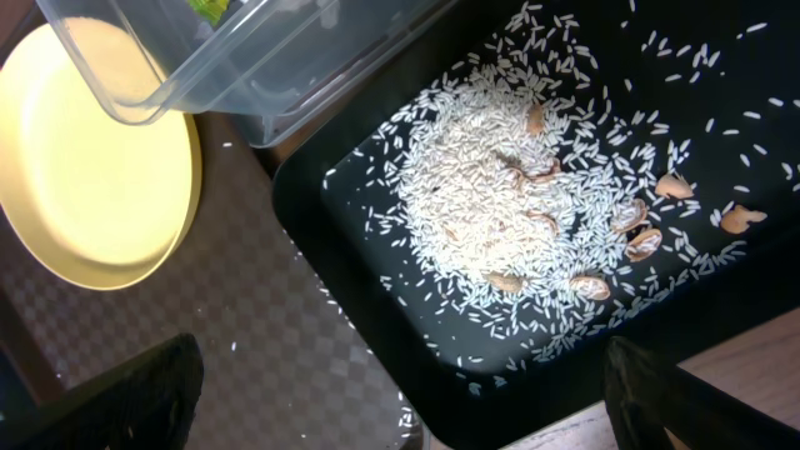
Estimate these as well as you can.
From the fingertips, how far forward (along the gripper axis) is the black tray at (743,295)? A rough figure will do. 8 cm.
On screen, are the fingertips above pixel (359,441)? Yes.
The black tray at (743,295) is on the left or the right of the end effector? Right, judging by the image.
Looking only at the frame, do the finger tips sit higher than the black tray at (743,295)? No.
